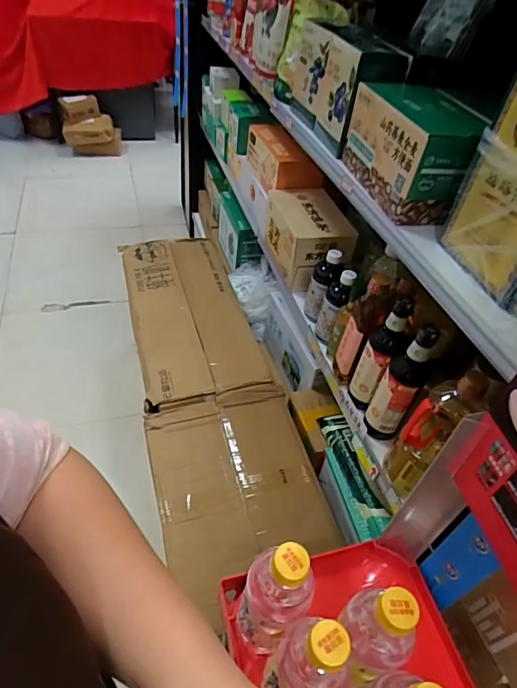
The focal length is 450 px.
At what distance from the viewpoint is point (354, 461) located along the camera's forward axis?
2.972 ft

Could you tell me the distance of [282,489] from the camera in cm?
90.7

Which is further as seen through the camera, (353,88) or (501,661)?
(353,88)

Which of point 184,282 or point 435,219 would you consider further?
point 184,282

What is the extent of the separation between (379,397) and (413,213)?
311 millimetres

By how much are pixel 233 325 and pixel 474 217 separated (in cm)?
76.6

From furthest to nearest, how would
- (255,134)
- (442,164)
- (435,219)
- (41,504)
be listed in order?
(255,134)
(435,219)
(442,164)
(41,504)

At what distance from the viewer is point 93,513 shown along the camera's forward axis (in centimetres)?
30.1

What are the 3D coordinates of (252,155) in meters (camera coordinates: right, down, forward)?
(-0.019, -0.571, 1.352)

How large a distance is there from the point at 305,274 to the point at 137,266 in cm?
59.6

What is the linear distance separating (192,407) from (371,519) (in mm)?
450

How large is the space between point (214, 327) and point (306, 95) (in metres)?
0.602

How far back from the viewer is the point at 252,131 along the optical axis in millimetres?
1264

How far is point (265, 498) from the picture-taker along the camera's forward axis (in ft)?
2.937

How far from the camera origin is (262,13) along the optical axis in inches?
41.27

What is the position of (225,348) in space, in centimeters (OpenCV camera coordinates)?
(-8.7, 1.1, 116.6)

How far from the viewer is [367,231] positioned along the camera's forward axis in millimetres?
1032

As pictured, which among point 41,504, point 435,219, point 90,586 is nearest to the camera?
point 90,586

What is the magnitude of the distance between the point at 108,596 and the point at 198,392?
31.20 inches

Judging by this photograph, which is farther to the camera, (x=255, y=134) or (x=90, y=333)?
(x=90, y=333)

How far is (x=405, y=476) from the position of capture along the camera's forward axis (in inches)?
27.45

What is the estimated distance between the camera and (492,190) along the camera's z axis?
54.4cm

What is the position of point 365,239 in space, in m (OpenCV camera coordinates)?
(0.251, -0.245, 1.044)
